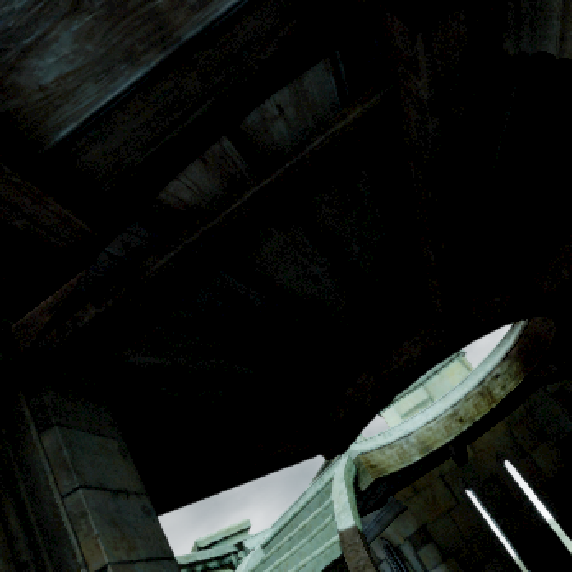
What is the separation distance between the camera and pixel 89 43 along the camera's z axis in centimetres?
226

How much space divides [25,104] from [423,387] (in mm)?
9624

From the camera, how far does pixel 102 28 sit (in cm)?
225

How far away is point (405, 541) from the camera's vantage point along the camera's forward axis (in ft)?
31.2

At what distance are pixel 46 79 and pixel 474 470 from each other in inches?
376

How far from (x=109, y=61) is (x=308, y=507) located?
6570mm

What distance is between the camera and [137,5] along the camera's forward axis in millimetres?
2245

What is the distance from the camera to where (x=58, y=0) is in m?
2.14

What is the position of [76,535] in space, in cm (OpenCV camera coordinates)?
(-86, 106, 223)

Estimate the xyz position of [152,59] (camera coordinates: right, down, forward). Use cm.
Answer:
(-49, -85, 239)

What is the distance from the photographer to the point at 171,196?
256 cm

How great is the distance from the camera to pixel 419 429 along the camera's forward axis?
7.50m

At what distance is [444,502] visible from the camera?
930 centimetres

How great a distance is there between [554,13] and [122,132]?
2.03m

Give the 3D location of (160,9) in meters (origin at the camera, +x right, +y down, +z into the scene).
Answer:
(-0.43, -0.99, 2.28)

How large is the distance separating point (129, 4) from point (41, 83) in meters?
0.43

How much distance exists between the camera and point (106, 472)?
259cm
